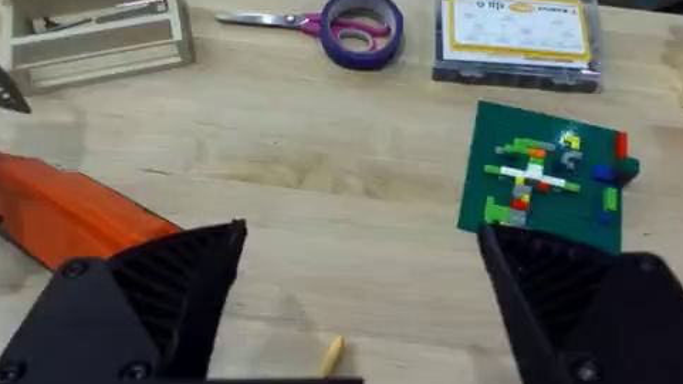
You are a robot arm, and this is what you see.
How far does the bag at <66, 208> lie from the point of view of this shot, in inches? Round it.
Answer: 17in from the camera.
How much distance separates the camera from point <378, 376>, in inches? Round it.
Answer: Its depth is about 18in.
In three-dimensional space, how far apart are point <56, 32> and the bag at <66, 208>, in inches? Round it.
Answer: About 10in apart.
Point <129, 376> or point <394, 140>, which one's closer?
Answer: Point <129, 376> sits closer.
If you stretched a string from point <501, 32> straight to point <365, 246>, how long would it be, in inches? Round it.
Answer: ~11in
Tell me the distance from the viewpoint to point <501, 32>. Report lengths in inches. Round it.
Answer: Maybe 23in.
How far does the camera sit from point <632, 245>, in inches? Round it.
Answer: Looks like 20in.
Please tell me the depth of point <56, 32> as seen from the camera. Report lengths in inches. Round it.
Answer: 22in from the camera.
